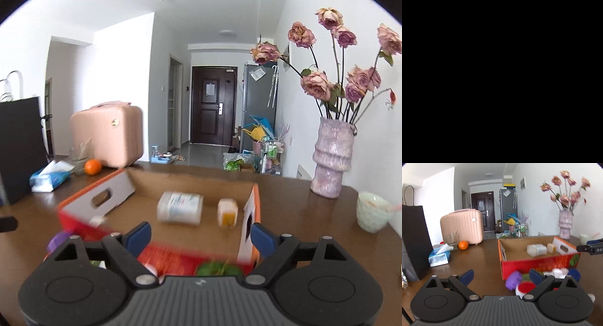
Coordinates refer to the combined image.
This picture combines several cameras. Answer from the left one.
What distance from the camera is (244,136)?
120.37 inches

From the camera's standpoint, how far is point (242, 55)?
3.912 metres

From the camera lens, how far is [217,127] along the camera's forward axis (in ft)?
15.798

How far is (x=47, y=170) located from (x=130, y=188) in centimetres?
31.1

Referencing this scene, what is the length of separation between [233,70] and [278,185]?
463.5 centimetres

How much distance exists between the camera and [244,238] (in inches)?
11.59

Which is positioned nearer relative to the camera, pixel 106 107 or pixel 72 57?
pixel 106 107

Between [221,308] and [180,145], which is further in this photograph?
[180,145]

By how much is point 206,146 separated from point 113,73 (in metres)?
2.982

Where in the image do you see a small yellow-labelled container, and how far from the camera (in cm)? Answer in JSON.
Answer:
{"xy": [227, 216], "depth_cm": 34.4}

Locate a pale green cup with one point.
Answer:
[372, 212]

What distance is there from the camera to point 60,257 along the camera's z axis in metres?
0.062

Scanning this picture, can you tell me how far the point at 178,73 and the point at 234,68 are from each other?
4.961ft

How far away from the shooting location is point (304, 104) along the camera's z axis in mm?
1366

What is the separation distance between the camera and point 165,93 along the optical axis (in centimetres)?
323.9

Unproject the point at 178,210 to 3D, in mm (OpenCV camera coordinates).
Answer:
(-42, 56, 347)

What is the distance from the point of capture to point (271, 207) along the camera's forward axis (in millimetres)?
441

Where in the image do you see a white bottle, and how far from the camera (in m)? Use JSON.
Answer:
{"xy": [180, 209], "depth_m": 0.347}

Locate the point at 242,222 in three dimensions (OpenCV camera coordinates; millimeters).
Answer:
(85, 86, 376)
